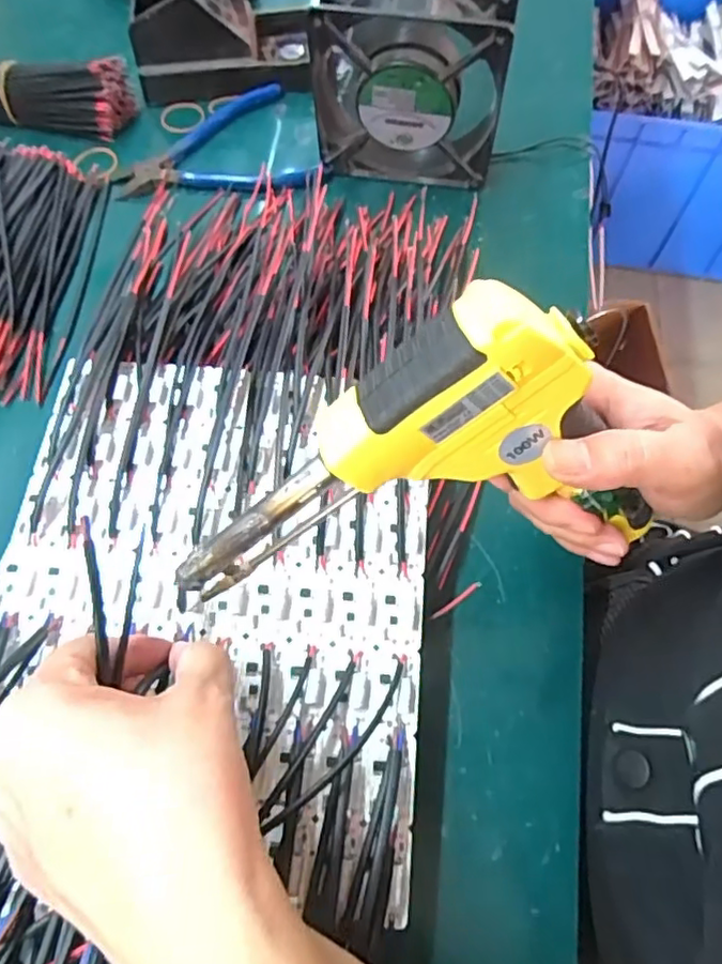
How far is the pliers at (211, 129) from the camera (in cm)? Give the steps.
Edge pixels: (122, 195), (318, 167)
Physical size parallel to the image plane ≈ 14.6 cm
Apparent size = √((318 - 122)² + (195 - 167)²) = 198 px
Focal length ≈ 640 px
Depth = focal length · physical size / apparent size = 640 · 14.6 / 198 = 47.2 cm
